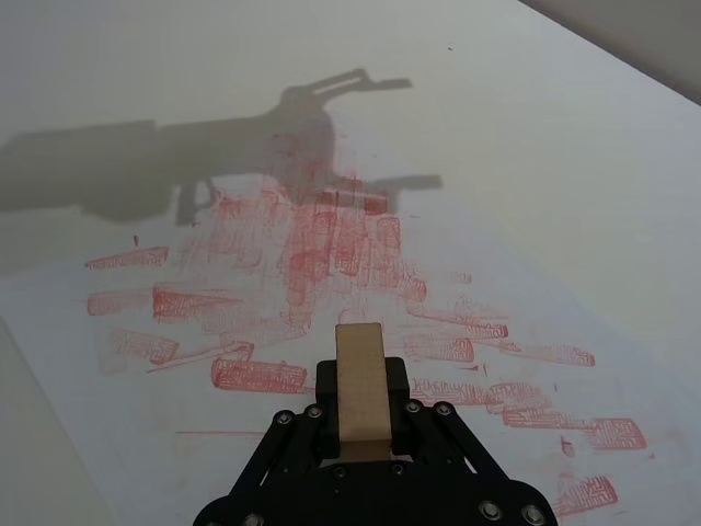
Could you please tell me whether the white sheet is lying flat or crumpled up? Lying flat
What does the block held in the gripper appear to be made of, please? Wood
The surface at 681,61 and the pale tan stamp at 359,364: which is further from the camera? surface at 681,61
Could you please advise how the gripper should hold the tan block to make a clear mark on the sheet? Firmly, pressing down evenly
